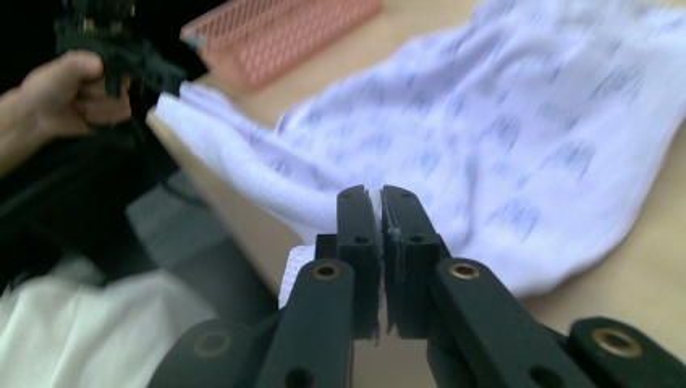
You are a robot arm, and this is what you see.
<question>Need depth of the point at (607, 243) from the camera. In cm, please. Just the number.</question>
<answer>19</answer>
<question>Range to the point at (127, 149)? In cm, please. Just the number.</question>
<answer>44</answer>
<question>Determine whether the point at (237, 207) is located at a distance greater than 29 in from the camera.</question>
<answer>No.</answer>
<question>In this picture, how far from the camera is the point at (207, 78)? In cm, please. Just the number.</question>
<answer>63</answer>
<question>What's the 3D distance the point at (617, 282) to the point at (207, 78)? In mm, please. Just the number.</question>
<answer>641</answer>
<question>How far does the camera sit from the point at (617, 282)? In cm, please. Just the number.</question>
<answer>18</answer>
